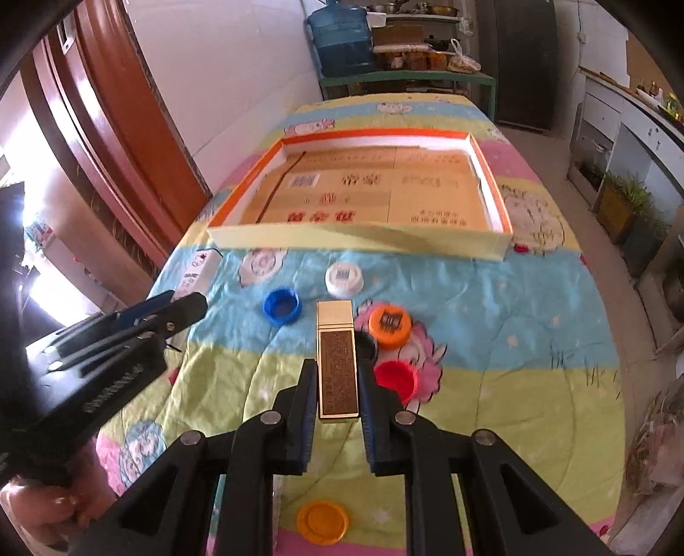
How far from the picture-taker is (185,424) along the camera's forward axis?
161mm

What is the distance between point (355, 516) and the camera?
10.9 cm

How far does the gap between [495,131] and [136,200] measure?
0.621m

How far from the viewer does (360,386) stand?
102mm

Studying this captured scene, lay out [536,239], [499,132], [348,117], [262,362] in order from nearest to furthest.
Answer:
[262,362], [536,239], [499,132], [348,117]

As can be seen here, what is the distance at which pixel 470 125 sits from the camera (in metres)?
0.408

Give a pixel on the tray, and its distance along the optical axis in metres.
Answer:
(363,244), 0.230 metres

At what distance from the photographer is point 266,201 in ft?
1.041

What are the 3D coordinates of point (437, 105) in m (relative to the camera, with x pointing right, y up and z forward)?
(0.230, 0.423, 0.508)

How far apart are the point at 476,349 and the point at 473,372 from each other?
1.8 centimetres

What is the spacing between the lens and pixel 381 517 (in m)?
0.106

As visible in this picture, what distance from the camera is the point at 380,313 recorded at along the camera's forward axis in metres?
0.182

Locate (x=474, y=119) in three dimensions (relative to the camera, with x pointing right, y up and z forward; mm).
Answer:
(276, 340, 431)

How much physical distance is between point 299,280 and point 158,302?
0.396 feet

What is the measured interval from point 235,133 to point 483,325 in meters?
0.519

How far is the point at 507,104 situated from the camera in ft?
4.831

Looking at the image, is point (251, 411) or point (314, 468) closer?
point (314, 468)

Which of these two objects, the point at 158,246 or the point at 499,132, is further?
the point at 499,132
